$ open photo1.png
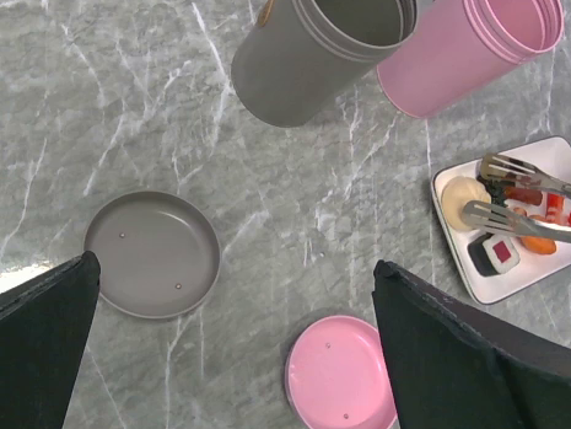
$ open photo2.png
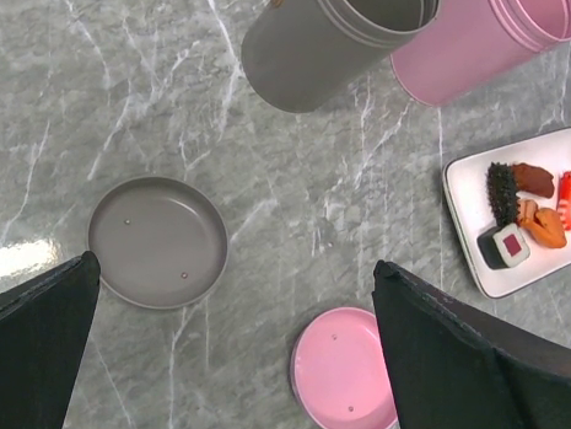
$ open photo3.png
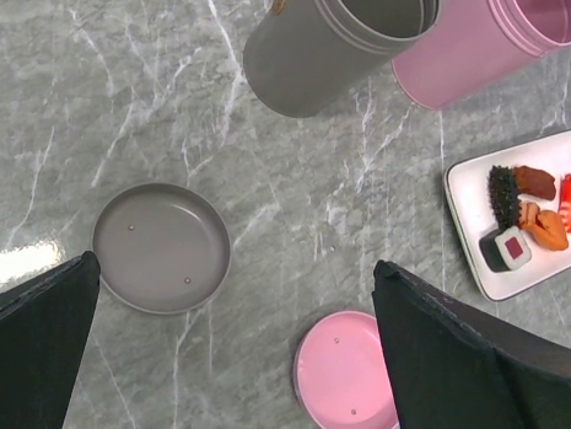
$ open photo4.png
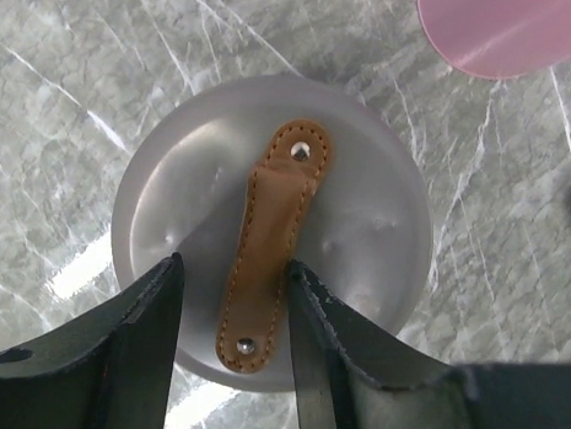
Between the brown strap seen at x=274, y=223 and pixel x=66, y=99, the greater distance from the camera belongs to pixel x=66, y=99.
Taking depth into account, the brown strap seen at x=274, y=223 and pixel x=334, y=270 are 1 inch apart.
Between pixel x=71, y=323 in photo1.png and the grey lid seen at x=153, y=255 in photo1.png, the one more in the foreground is pixel x=71, y=323 in photo1.png.
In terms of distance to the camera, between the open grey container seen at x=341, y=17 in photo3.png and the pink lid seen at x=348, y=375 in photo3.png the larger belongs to the pink lid.
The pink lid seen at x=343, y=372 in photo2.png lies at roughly 18 inches from the camera.
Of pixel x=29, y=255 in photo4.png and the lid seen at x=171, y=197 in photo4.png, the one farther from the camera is pixel x=29, y=255 in photo4.png.
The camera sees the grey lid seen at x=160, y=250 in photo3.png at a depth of 16 inches.
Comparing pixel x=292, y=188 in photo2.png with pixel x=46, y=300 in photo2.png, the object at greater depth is pixel x=292, y=188 in photo2.png.
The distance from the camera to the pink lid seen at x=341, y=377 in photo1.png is 18 inches.
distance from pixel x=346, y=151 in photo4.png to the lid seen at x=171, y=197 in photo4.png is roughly 2 inches
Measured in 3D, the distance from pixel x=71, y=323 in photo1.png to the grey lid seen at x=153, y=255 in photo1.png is 11 inches.
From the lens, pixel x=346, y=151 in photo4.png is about 6 inches away.
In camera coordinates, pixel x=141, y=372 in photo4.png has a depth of 4 inches.
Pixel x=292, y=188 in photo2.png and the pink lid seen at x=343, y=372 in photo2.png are 7 inches apart.
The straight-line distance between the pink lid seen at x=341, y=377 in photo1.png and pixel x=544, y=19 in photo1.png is 16 inches.
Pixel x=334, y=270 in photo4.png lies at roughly 6 inches from the camera.
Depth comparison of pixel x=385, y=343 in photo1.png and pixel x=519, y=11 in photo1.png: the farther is pixel x=519, y=11 in photo1.png.
